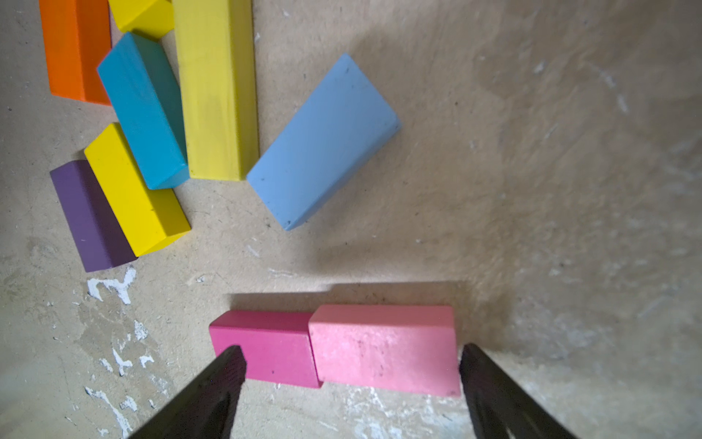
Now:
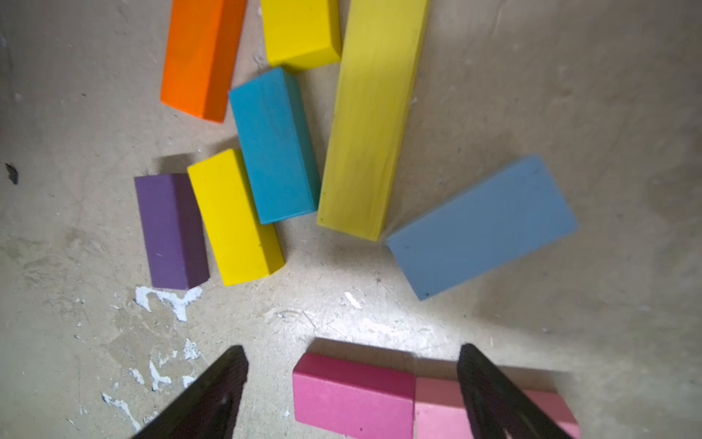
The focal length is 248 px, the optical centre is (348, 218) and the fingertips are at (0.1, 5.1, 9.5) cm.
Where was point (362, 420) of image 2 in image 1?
[272, 363]
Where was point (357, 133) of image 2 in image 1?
[200, 78]
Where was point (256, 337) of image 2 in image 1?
[185, 306]
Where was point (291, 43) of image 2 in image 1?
[130, 6]
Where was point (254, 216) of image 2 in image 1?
[142, 182]
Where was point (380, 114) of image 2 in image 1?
[213, 53]
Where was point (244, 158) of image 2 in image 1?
[122, 128]
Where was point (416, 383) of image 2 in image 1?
[315, 317]
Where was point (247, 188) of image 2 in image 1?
[131, 157]
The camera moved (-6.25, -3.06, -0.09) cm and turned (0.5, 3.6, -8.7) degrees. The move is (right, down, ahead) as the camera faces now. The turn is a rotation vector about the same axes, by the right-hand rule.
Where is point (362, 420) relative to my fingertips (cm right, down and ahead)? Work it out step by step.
In image 1: (272, 363)
Lens distortion: small
Without the rotation = (272, 363) rotated by (-0.5, -3.6, 8.7) degrees = (232, 355)
Shift in x = 232 − 362 = -130 px
Pixels from centre = 232 − 348 = -116 px
Depth = (focal length × move right − pixels from centre × move ahead) / shift = (248 × (-6.25) − (-116) × (-0.09)) / (-130) = (-1550 − 10.44) / (-130) = -1560.44 / (-130) = 12.0 cm
Right of the camera ≈ 0.7 cm
Down from the camera ≈ 9.2 cm
From the fingertips = (right, down, depth) − fingertips = (0.7, 9.2, 12.0) − (0.1, 5.1, 9.5) = (0.6, 4.1, 2.5) cm
Between the fingers? no
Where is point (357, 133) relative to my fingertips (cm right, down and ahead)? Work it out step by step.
In image 1: (200, 78)
Lens distortion: small
Without the rotation = (200, 78) rotated by (-0.5, -3.6, 8.7) degrees = (203, 53)
Shift in x = 203 − 357 = -154 px
Pixels from centre = 203 − 348 = -145 px
Depth = (focal length × move right − pixels from centre × move ahead) / shift = (248 × (-6.25) − (-145) × (-0.09)) / (-154) = (-1550 − 13.05) / (-154) = -1563.05 / (-154) = 10.1 cm
Right of the camera ≈ 0.4 cm
Down from the camera ≈ -3.2 cm
From the fingertips = (right, down, depth) − fingertips = (0.4, -3.2, 10.1) − (0.1, 5.1, 9.5) = (0.3, -8.3, 0.6) cm
Between the fingers? no
